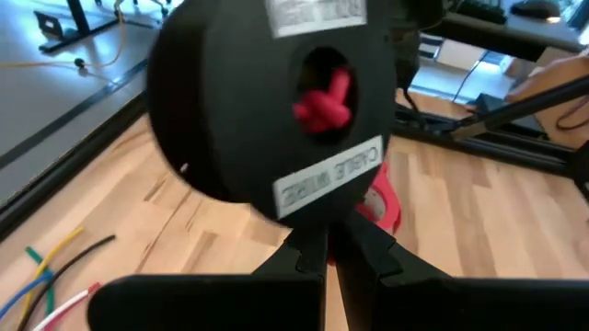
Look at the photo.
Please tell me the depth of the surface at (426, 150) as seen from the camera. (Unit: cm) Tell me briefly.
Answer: The range from the camera to the surface at (426, 150) is 51.1cm.
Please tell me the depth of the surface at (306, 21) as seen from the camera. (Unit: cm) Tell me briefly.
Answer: The range from the camera to the surface at (306, 21) is 6.8cm.
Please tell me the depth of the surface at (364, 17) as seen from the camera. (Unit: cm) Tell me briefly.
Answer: The range from the camera to the surface at (364, 17) is 8.2cm.
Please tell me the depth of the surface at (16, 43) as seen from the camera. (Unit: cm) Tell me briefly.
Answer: The range from the camera to the surface at (16, 43) is 213.5cm.
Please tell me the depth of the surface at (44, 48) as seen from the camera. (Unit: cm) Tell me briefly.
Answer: The range from the camera to the surface at (44, 48) is 213.4cm.
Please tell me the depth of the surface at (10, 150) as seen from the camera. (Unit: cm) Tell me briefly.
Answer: The range from the camera to the surface at (10, 150) is 144.1cm.
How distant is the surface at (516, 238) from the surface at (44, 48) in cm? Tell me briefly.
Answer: The actual distance between the surface at (44, 48) and the surface at (516, 238) is close to 290.9cm.
